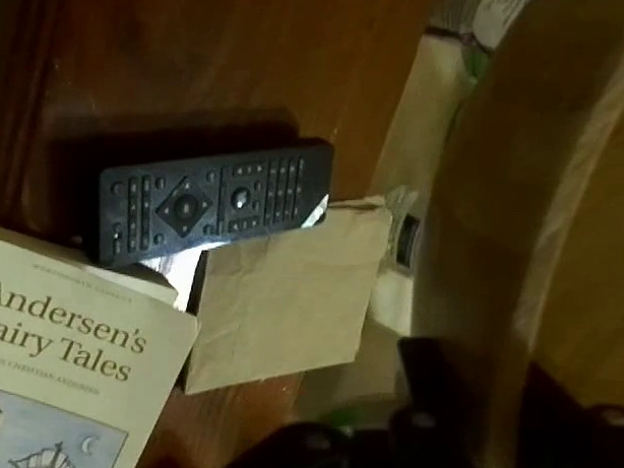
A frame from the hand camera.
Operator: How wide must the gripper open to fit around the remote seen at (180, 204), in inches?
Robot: 2 in
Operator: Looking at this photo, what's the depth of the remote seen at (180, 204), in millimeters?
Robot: 402 mm
